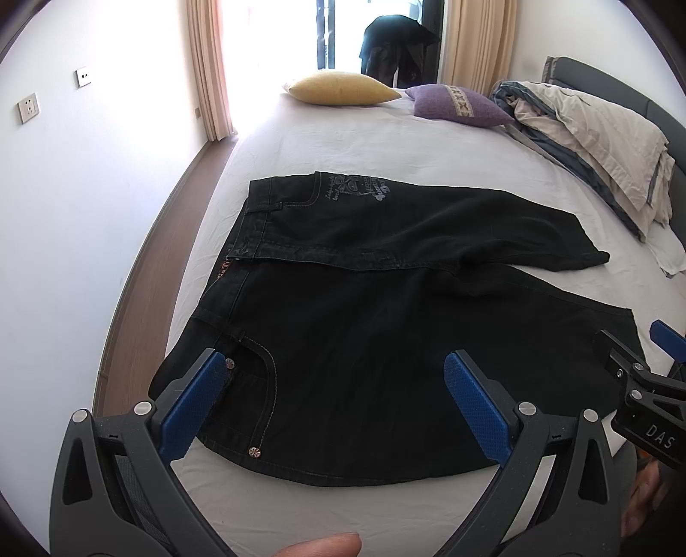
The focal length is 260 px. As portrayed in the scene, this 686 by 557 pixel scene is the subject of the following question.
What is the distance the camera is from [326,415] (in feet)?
0.76

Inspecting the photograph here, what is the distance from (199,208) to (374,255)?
1.76 meters

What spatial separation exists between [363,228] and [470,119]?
903 millimetres

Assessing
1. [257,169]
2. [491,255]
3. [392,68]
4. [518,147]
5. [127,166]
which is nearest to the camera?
[491,255]

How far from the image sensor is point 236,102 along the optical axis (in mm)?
1881

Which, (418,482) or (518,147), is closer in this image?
(418,482)

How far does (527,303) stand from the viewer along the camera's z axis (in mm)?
335

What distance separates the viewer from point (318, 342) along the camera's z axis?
0.28 metres

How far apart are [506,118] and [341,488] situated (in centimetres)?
134.1

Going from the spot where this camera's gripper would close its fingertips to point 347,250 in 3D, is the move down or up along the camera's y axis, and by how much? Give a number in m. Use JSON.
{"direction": "up", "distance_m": 0.068}

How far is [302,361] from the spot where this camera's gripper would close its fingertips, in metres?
0.15

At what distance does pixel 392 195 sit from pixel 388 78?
65.92 inches

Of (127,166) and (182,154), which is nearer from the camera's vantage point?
(127,166)

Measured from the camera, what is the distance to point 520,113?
2.691ft

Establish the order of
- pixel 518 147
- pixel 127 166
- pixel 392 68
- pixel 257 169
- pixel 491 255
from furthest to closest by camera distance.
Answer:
1. pixel 392 68
2. pixel 127 166
3. pixel 518 147
4. pixel 257 169
5. pixel 491 255

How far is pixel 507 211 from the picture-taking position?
0.46 meters

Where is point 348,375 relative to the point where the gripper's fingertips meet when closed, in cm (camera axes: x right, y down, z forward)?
(1.2, 7.1, 13.5)

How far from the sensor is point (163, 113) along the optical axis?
128.2 cm

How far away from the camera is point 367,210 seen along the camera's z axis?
16.40 inches

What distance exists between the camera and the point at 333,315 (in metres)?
0.30

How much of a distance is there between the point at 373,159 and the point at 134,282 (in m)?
1.49

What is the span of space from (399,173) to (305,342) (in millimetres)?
479

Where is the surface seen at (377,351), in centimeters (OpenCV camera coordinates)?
(4.5, 8.6, 28.6)

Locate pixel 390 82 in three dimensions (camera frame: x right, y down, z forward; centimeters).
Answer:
(38.6, -140.2, 152.1)

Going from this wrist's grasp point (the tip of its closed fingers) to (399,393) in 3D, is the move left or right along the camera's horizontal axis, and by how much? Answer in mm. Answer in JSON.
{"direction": "right", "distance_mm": 67}

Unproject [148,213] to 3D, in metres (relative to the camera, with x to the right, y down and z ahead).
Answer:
(-1.232, -0.404, 1.367)

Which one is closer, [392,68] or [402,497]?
[402,497]
